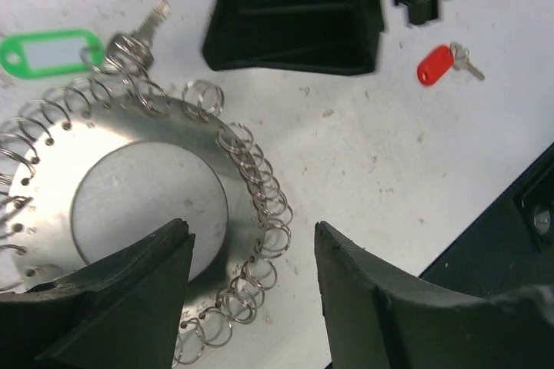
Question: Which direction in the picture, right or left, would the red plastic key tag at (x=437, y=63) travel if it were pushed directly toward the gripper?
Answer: left

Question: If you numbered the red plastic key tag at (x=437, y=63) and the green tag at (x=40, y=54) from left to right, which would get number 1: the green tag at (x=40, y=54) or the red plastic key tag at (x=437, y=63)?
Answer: the green tag

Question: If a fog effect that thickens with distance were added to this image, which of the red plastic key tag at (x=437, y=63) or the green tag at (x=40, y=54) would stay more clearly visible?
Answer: the green tag

